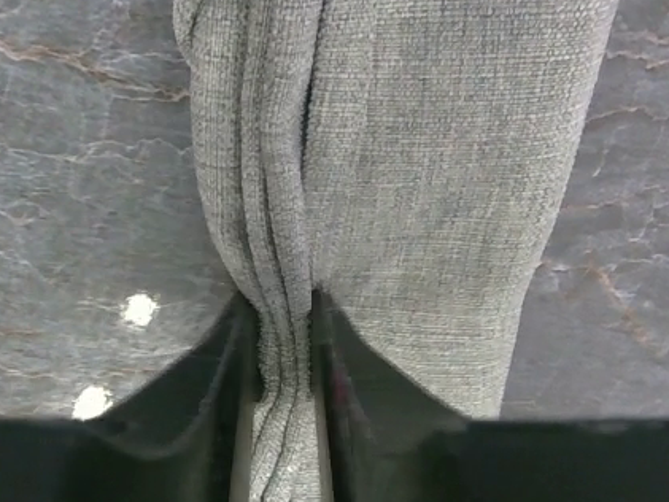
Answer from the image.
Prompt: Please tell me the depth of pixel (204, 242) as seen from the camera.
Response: 14.3 cm

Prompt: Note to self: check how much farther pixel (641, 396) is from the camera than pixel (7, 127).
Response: 9.3 cm

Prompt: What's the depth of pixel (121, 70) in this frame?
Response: 12.0 cm

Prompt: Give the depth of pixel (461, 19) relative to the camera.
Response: 12.3 cm

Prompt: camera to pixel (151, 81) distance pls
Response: 12.3 cm

